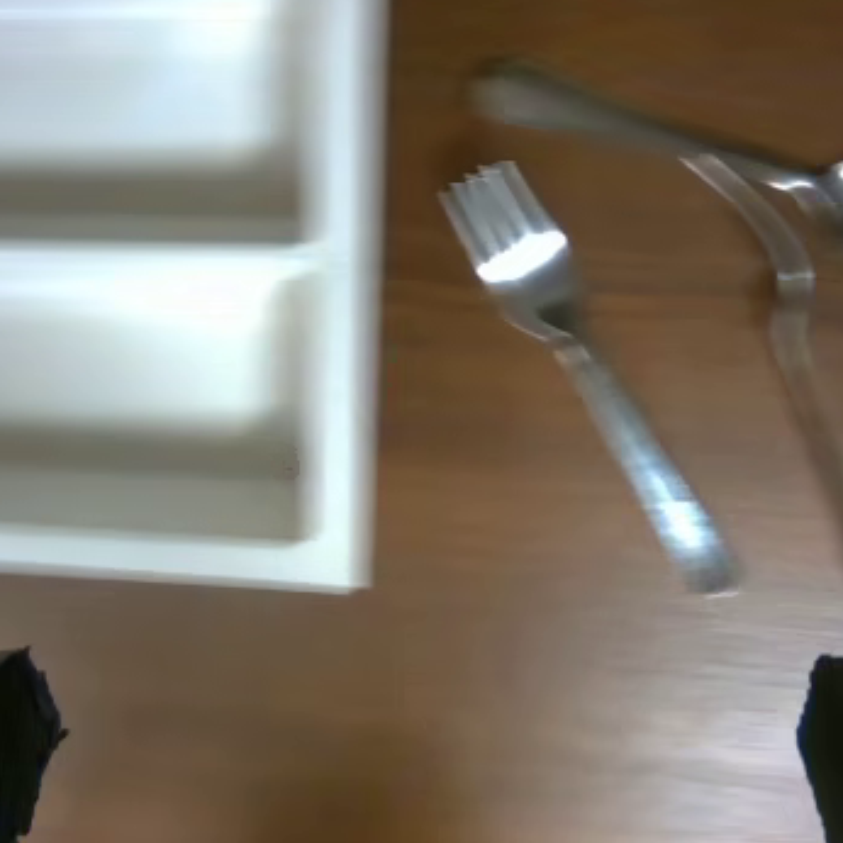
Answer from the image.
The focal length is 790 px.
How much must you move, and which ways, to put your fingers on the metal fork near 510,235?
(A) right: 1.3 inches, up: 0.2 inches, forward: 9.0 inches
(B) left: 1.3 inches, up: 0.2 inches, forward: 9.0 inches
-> (A)
